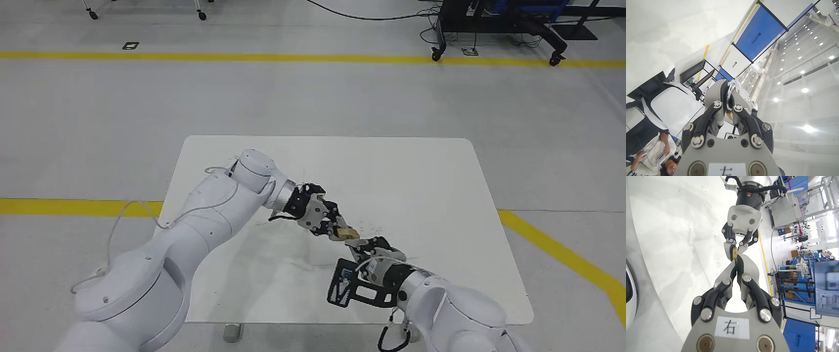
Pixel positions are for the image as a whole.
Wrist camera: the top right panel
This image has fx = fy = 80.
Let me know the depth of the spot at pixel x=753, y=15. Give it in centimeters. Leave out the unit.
222.2
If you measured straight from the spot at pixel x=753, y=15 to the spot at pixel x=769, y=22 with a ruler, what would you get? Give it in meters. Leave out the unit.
0.505
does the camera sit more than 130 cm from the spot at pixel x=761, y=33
Yes
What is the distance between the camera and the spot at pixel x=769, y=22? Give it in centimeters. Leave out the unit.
216.9
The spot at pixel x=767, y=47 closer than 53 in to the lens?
No
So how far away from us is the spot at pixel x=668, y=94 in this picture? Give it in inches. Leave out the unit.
15.6
